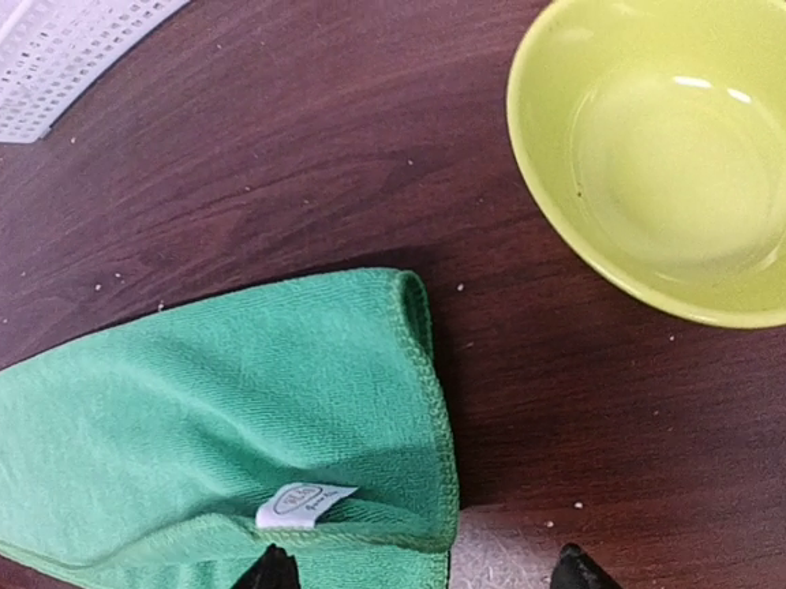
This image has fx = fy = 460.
Operator: To get to the lime-green bowl at (676, 126), what vertical direction in the photo does the green towel at (133, 446) need to move in? Answer in JSON.
Robot: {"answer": "up"}
Operator: Which sideways move, left or right, lines the gripper up with the green towel at (133, 446)? Answer in JSON.
Robot: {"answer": "left"}
Operator: Toward which side of the frame must the green towel at (133, 446) be moved to get to the lime-green bowl at (676, 126)? Say left or right. Answer in JSON.
Robot: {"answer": "right"}
Operator: depth check: moving the lime-green bowl at (676, 126) to the green towel at (133, 446), does it go closer to the camera or farther from it? Answer in JSON.
Robot: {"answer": "farther"}
